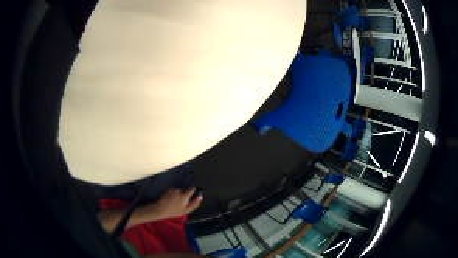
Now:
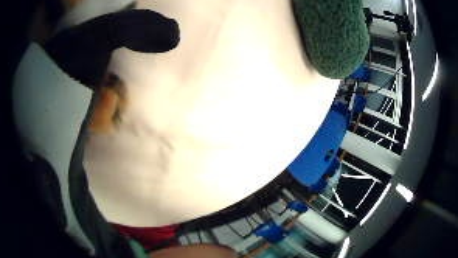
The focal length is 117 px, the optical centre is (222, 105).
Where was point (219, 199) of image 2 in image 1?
[129, 155]
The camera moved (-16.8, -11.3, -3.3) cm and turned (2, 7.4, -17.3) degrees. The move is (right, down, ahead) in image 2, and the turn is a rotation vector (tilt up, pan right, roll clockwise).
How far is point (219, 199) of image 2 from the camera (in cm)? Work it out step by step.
Same point in image 1: (129, 155)
Lens distortion: too large to triangulate
Depth ≈ 14.8 cm
